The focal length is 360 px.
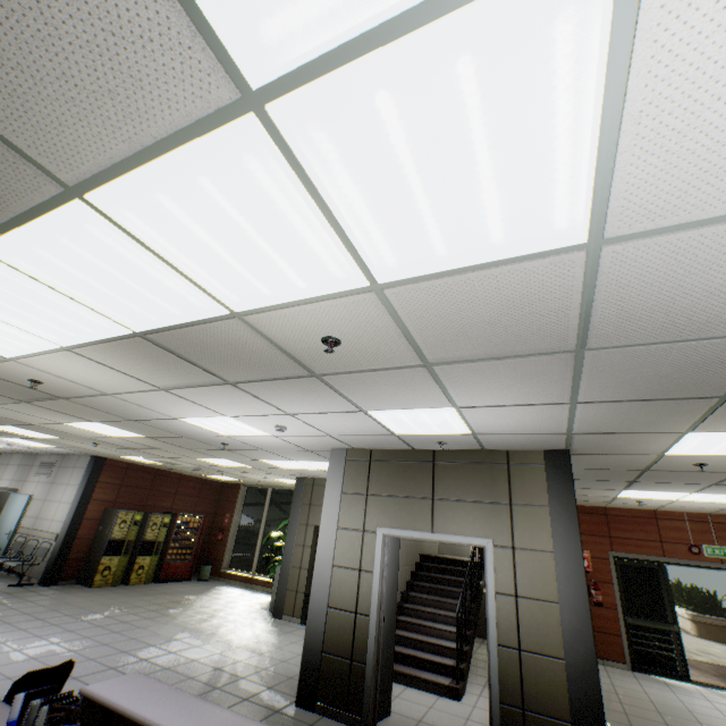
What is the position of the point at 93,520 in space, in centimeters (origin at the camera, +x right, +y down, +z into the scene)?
(-769, 449, 1037)

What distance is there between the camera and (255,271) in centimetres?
193

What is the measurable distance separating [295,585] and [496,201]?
9.88 meters

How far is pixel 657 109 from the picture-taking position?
1.05m

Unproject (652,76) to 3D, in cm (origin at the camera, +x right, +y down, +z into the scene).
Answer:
(78, -77, 98)

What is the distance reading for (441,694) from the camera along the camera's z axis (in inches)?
213

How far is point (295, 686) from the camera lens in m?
5.17

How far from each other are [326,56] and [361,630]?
18.7 ft

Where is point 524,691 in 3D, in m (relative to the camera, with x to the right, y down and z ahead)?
(1.70, 3.45, 3.82)

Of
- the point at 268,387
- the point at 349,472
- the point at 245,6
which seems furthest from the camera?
the point at 349,472

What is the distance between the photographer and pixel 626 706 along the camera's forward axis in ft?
19.2

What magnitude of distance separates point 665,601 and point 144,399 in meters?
11.3

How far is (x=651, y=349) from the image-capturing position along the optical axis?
7.31 feet

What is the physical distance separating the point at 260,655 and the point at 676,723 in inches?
256

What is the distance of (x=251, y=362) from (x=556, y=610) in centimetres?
420

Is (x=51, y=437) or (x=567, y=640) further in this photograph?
(x=51, y=437)

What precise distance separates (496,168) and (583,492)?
8196mm

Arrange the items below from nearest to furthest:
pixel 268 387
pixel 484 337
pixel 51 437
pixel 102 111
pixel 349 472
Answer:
pixel 102 111 → pixel 484 337 → pixel 268 387 → pixel 349 472 → pixel 51 437

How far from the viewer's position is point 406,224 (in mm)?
1531

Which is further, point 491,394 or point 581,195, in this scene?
point 491,394

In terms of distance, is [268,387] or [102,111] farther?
[268,387]

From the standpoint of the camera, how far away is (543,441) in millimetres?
4340

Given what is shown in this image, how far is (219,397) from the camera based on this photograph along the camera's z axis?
408cm
